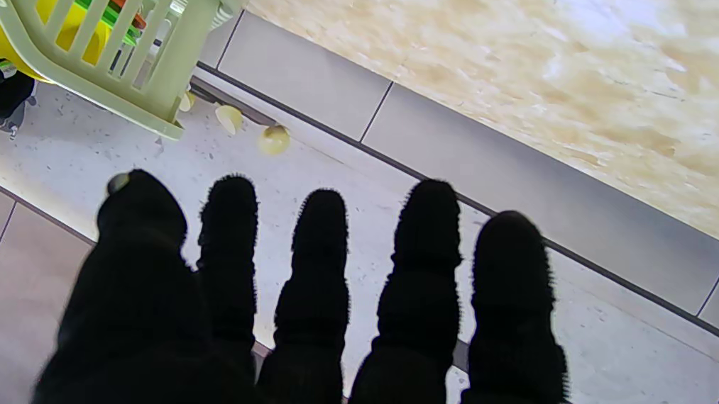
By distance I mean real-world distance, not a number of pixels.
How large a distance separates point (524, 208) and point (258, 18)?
451mm

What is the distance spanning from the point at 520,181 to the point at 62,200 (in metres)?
0.681

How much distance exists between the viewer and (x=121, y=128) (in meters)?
0.554

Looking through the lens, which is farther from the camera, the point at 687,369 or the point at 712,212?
the point at 687,369

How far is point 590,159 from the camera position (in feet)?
1.479

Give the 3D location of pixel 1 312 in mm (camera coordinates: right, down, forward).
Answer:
(-605, 186, 574)

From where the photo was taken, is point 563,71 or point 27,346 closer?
point 563,71

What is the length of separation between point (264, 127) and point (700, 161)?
463 millimetres

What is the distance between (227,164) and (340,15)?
262mm

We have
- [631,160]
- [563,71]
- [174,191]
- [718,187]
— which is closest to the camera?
[563,71]

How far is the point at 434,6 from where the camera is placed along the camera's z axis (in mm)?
312

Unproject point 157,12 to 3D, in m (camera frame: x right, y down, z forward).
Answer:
(-0.164, -0.155, 0.304)

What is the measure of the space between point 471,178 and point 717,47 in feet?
1.071

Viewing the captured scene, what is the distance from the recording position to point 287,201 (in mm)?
550

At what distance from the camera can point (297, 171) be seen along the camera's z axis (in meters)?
0.548

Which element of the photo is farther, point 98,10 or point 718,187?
point 718,187

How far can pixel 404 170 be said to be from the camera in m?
0.544

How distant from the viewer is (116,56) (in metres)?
0.307

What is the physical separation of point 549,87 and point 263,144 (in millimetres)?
357

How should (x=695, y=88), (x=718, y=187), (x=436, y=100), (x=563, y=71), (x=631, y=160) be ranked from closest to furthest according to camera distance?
1. (x=695, y=88)
2. (x=563, y=71)
3. (x=718, y=187)
4. (x=631, y=160)
5. (x=436, y=100)

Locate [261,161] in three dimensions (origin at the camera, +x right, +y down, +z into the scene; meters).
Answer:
(-0.143, -0.058, 0.549)

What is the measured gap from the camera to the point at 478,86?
0.413 metres

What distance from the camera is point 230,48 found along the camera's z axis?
0.548m
